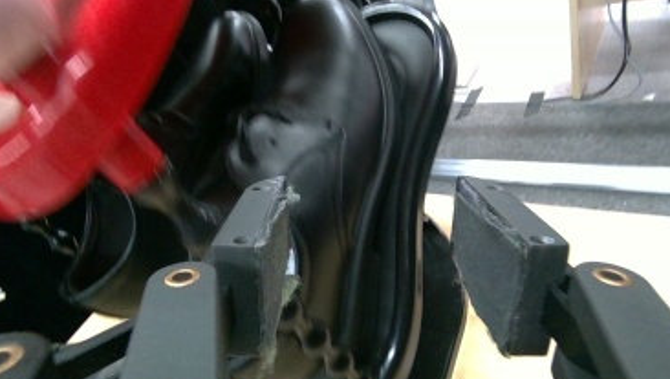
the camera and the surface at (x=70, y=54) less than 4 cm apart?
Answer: no
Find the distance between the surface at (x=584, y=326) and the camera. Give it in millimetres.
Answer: 60 mm
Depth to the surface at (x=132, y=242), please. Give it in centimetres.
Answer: 27.9 cm
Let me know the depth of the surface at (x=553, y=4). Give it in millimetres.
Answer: 1928 mm
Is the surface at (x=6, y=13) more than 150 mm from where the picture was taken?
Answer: no
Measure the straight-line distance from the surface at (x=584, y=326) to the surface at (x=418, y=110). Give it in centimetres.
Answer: 22.8 cm
